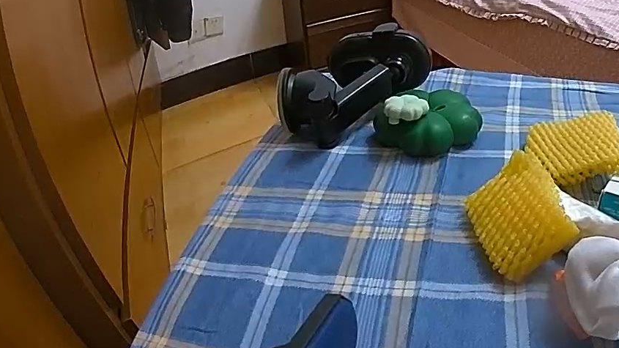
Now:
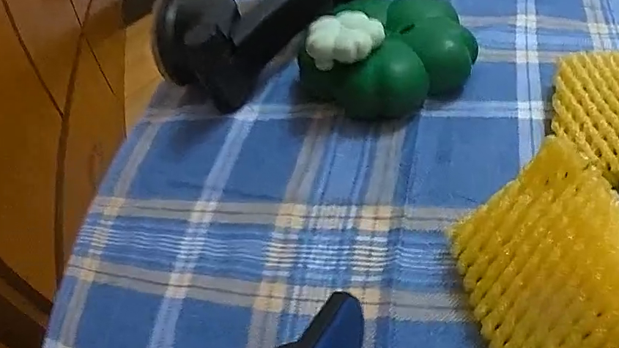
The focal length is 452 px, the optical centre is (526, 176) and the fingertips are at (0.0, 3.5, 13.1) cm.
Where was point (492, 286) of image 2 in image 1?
[485, 219]
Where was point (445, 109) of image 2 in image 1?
[461, 153]
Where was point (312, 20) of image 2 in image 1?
[383, 98]
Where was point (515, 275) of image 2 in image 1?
[497, 211]
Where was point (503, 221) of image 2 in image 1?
[492, 190]
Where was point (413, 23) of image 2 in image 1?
[444, 105]
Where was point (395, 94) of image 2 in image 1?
[434, 142]
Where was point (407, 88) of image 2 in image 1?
[441, 138]
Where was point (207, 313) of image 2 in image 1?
[319, 239]
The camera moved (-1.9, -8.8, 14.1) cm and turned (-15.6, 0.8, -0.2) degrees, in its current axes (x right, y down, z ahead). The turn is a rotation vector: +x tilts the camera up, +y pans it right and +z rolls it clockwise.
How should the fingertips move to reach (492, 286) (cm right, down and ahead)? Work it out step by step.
Same point in image 1: (485, 219)
Lens distortion: small
Corrected for the turn = (485, 219) rotated by (15.6, -0.8, 0.2) degrees = (478, 95)
Disparity in y = 95 - 286 = -191 px
Pixels from centre = 95 - 176 = -81 px
Depth = (focal length × move down - pixels from centre × move ahead) / disparity = (452 × (-8.8) - (-81) × 14.1) / (-191) = (-3977.6 - (-1142.1)) / (-191) = -2835.5 / (-191) = 14.8 cm
Right of the camera = (x - centre x) × depth / focal length = (492 - 526) × 14.8 / 452 = -1.1 cm
Down from the camera = (y - centre y) × depth / focal length = (286 - 176) × 14.8 / 452 = 3.6 cm
From the fingertips = (right, down, depth) - fingertips = (-1.1, 3.6, 14.8) - (0.0, 3.5, 13.1) = (-1.1, 0.1, 1.7) cm
Between the fingers? no
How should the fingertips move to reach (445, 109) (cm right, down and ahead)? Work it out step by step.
Same point in image 1: (461, 153)
Lens distortion: small
Corrected for the turn = (461, 153) rotated by (15.6, -0.8, 0.2) degrees = (451, 24)
Disparity in y = 24 - 109 = -85 px
Pixels from centre = 24 - 176 = -152 px
Depth = (focal length × move down - pixels from centre × move ahead) / disparity = (452 × (-8.8) - (-152) × 14.1) / (-85) = (-3977.6 - (-2143.2)) / (-85) = -1834.4 / (-85) = 21.6 cm
Right of the camera ≈ -4.0 cm
Down from the camera ≈ -3.3 cm
From the fingertips = (right, down, depth) - fingertips = (-4.0, -3.3, 21.6) - (0.0, 3.5, 13.1) = (-4.0, -6.8, 8.5) cm
Between the fingers? no
